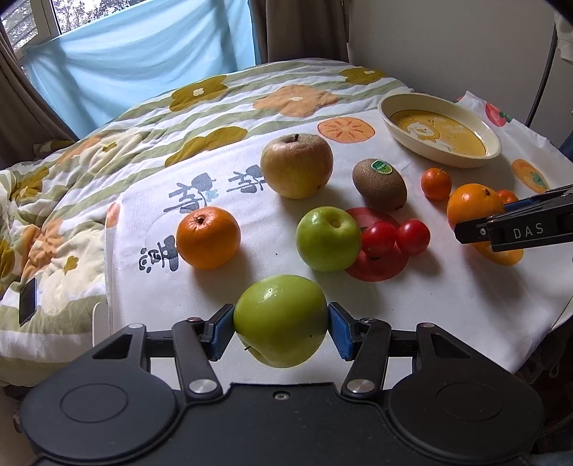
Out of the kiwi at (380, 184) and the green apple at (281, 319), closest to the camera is the green apple.
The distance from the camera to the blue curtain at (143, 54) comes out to 102.0cm.
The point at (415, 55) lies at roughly 85.2cm from the camera.
